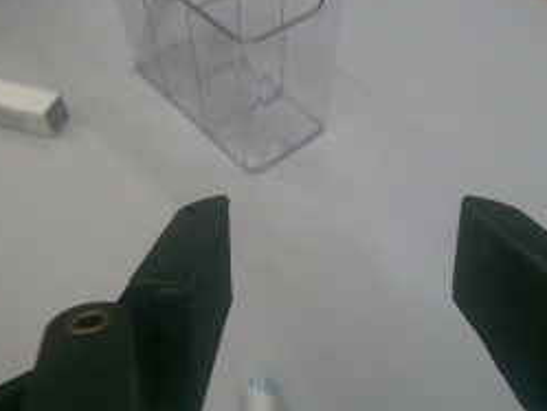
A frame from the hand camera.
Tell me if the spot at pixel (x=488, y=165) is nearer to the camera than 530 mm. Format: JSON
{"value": true}
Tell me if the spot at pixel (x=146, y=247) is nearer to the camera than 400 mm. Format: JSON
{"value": true}
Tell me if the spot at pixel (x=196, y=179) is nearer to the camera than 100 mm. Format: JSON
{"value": false}
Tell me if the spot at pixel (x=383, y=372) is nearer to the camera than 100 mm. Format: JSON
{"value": false}
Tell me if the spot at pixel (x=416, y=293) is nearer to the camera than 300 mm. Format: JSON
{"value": true}
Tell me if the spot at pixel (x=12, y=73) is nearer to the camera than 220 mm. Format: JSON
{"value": false}
